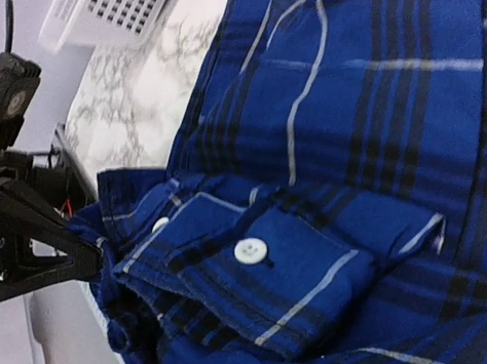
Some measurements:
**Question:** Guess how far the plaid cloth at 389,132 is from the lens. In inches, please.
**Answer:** 6.0 in.

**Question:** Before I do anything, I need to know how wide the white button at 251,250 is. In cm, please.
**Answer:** 1.5 cm.

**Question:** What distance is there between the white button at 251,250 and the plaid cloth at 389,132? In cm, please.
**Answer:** 8.1 cm.

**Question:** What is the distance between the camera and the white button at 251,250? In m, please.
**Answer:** 0.149 m.

